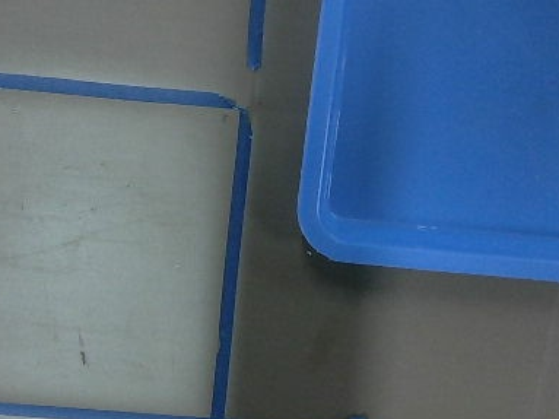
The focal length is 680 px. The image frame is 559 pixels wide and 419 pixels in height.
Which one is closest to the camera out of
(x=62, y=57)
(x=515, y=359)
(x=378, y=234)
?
(x=62, y=57)

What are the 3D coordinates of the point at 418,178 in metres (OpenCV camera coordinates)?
(0.097, -0.022, 0.485)

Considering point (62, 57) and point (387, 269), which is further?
point (387, 269)

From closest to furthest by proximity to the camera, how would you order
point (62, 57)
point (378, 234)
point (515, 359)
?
point (62, 57), point (378, 234), point (515, 359)

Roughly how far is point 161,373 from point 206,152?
0.167m

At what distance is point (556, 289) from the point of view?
51.2cm

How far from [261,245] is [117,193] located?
0.109 meters

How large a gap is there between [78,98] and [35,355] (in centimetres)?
19.1

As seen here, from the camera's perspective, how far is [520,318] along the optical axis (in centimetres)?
51.4

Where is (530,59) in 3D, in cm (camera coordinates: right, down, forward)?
(17.0, -10.2, 47.5)

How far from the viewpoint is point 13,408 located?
49.2 centimetres

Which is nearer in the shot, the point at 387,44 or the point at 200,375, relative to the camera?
the point at 387,44

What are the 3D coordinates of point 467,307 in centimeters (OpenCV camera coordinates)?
(13.7, 7.1, 50.8)

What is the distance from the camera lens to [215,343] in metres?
0.497

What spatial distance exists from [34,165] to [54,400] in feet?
0.579

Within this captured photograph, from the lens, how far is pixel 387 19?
461mm

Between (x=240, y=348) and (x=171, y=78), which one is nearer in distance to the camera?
(x=171, y=78)

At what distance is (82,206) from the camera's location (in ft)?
1.537

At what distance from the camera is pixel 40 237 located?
1.541ft

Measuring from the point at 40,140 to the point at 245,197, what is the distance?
0.488ft

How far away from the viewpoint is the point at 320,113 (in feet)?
1.441

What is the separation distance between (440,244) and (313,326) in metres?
0.108

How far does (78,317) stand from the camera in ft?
1.586
